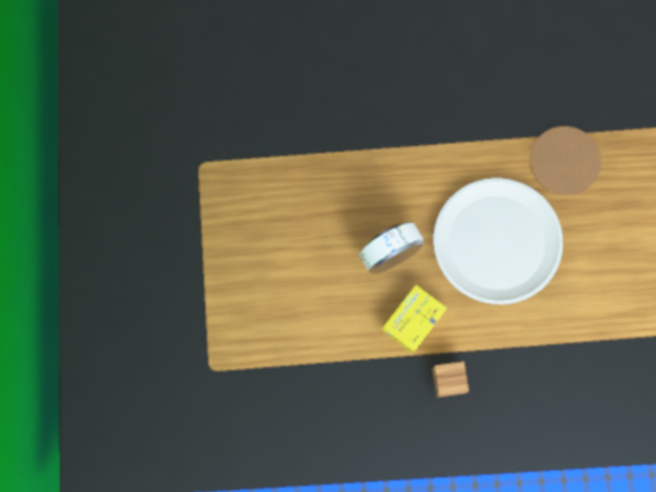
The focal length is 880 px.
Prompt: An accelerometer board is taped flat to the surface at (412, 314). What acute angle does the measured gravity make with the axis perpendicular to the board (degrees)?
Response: 0

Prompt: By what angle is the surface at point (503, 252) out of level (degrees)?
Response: 0

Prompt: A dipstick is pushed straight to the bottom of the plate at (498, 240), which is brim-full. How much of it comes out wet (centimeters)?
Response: 1

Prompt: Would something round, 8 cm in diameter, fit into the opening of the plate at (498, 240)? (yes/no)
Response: Yes

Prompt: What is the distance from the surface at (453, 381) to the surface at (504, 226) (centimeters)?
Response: 24

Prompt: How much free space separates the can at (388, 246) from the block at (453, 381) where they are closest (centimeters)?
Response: 15

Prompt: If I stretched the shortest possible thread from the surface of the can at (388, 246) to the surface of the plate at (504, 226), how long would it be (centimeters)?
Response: 2

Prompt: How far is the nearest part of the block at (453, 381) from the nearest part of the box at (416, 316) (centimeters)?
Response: 3

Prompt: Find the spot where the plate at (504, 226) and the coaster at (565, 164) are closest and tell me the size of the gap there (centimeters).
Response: 2

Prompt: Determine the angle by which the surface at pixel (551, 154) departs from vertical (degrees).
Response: 90

